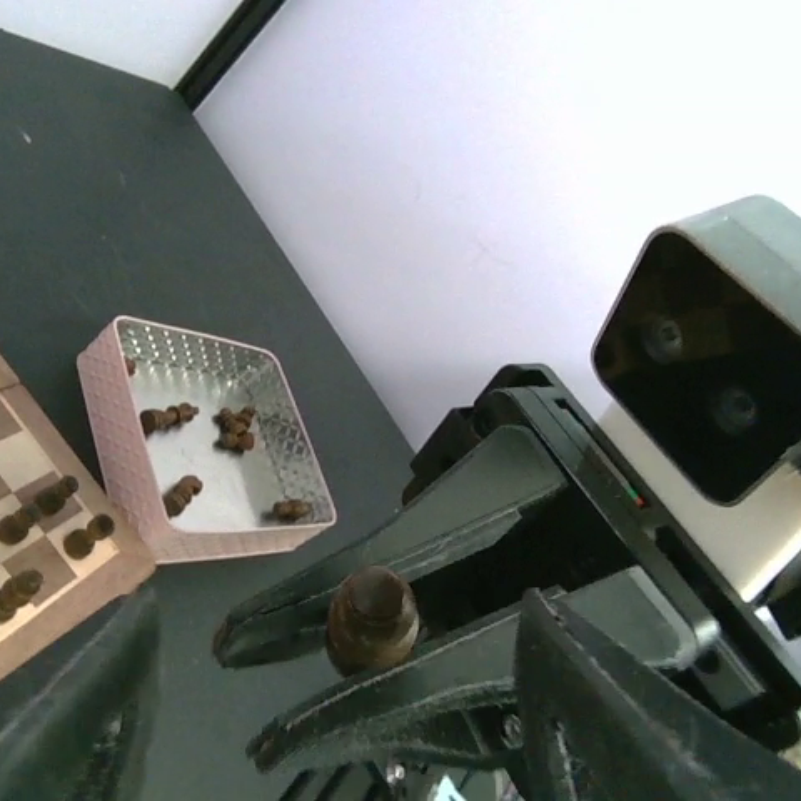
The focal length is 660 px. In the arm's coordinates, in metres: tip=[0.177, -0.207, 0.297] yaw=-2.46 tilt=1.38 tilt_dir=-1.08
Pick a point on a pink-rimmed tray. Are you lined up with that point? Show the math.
Pink-rimmed tray: at (117, 434)
Spot straight below the gripper: left of the image
Gap right in the image ≈ 0.041 m
Gap up in the image ≈ 0.265 m
Image right, in the arm's axes = (cos(yaw), sin(yaw)) = (cos(-2.46), sin(-2.46)) = (-0.777, -0.630)
Image up, in the arm's axes = (-sin(yaw), cos(yaw)) = (0.630, -0.777)
Move = gap right * image right + gap up * image up = 0.041 * (-0.777, -0.630) + 0.265 * (0.630, -0.777) = (0.135, -0.232) m
Target = tip + move = (0.177, -0.207) + (0.135, -0.232) = (0.312, -0.439) m
Length of the move = sqrt(0.135^2 + (-0.232)^2) = 0.268 m
Lined up (within 0.02 m)? 0.268 >= 0.02, so no
